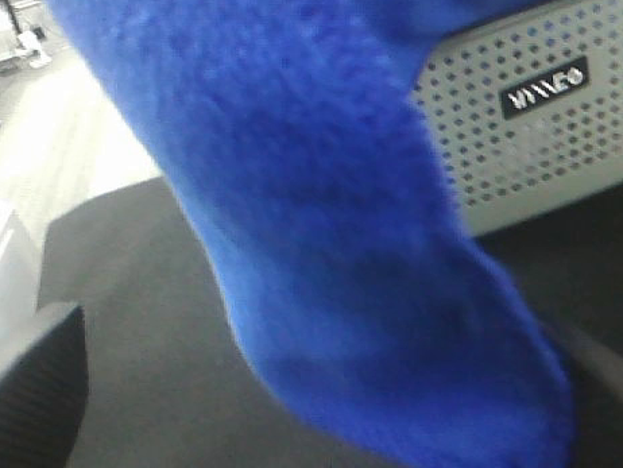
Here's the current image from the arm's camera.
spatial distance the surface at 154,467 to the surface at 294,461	0.071 m
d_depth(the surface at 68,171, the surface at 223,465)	1.571 m
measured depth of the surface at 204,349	0.378 m
